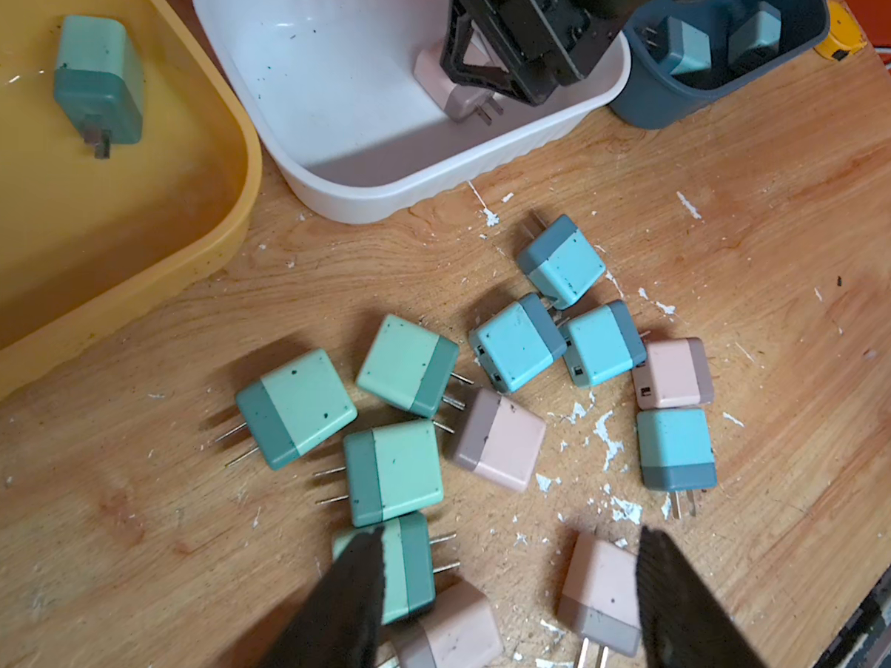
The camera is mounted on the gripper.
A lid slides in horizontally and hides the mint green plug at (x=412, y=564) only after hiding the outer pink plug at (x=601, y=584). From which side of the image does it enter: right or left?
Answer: Right
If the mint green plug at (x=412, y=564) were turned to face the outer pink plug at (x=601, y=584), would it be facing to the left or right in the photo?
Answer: Right
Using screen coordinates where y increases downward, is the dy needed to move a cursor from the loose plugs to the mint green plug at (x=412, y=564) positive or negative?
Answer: Positive
